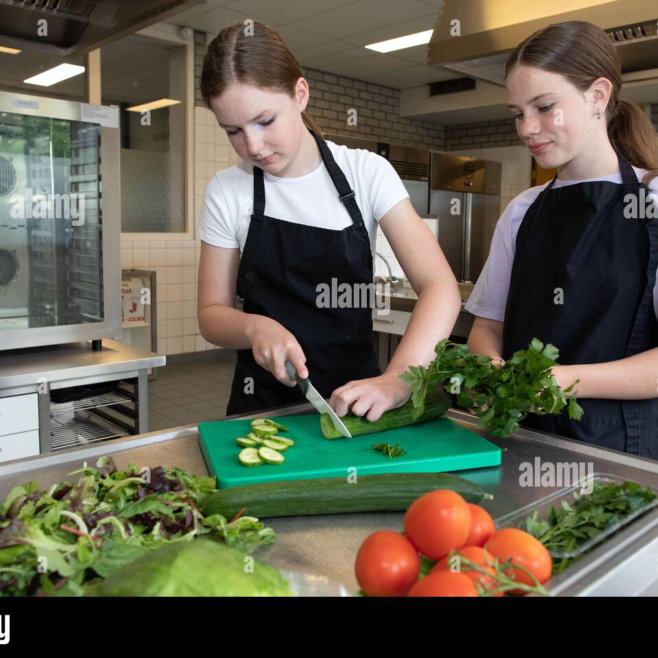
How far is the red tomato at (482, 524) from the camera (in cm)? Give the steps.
Edge pixels: (477, 504), (477, 546)
Real size ≈ 5.8 cm
Apparent size = 546 − 504 = 42 px
Focal length ≈ 670 px
Distance = focal length × real size / apparent size = 670 × 5.8 / 42 = 92.5 cm
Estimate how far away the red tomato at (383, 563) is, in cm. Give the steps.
Edge pixels: (354, 563), (421, 563)
Real size ≈ 8.5 cm
Apparent size = 421 − 354 = 67 px
Distance = focal length × real size / apparent size = 670 × 8.5 / 67 = 85.0 cm
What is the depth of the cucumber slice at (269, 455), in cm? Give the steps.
Edge pixels: (257, 451), (284, 459)
Real size ≈ 6.1 cm
Apparent size = √((284 − 257)² + (459 − 451)²) = 28 px
Distance = focal length × real size / apparent size = 670 × 6.1 / 28 = 146.0 cm
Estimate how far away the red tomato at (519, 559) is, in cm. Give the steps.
Edge pixels: (497, 530), (546, 583)
Real size ≈ 9.3 cm
Apparent size = √((546 − 497)² + (583 − 530)²) = 72 px
Distance = focal length × real size / apparent size = 670 × 9.3 / 72 = 86.5 cm
